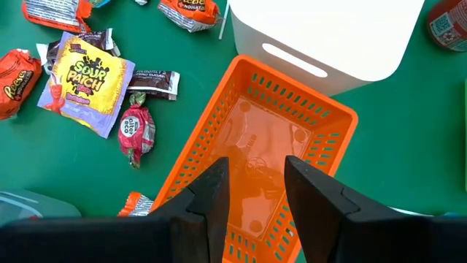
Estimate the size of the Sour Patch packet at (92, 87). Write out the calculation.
Real span ≈ 7.8 cm
Edge pixels: (52, 69), (121, 101)
Span in the image = √((121 − 52)² + (101 − 69)²) = 76 px
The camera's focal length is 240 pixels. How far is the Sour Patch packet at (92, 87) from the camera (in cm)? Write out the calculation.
Depth = focal length × real span ÷ span in the image = 240 × 7.8 ÷ 76 = 24.6 cm
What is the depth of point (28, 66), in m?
0.232
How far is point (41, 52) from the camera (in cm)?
23.9
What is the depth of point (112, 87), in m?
0.227
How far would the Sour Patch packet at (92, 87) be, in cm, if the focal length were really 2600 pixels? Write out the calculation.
Depth = focal length × real span ÷ span in the image = 2600 × 7.8 ÷ 76 = 266.8 cm
